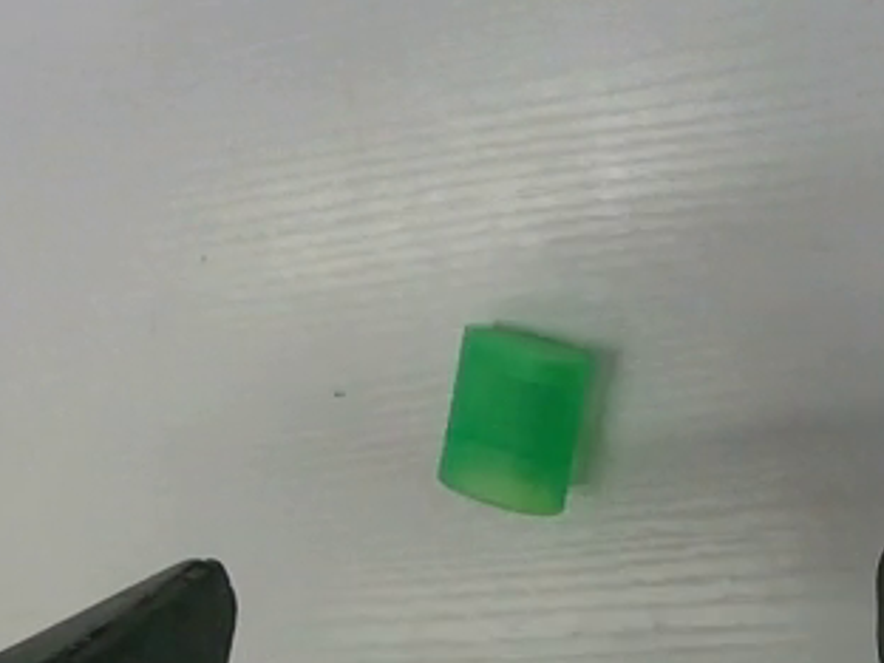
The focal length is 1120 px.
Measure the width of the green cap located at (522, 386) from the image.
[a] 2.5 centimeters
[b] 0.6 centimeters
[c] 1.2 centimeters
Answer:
a
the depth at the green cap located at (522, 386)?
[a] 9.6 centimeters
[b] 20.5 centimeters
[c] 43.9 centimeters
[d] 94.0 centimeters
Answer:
b
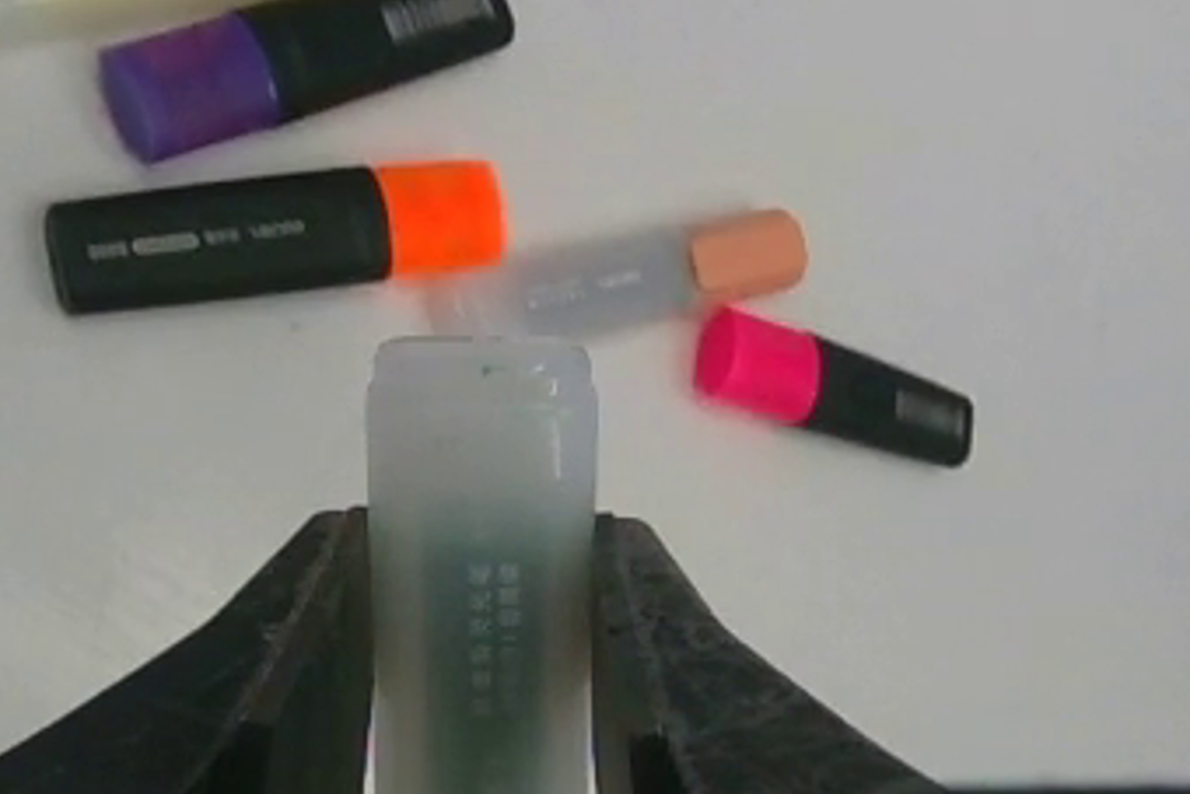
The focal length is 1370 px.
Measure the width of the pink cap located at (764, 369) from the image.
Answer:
2.4 centimeters
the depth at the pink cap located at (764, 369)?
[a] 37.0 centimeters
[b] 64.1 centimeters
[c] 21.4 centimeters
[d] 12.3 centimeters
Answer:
a
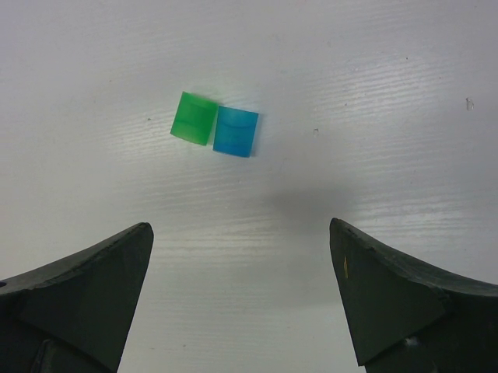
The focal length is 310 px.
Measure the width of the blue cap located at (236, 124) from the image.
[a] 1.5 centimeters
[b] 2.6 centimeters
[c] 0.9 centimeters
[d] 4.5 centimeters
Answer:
b
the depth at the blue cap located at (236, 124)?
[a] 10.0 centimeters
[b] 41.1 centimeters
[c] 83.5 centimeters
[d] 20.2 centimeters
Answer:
d
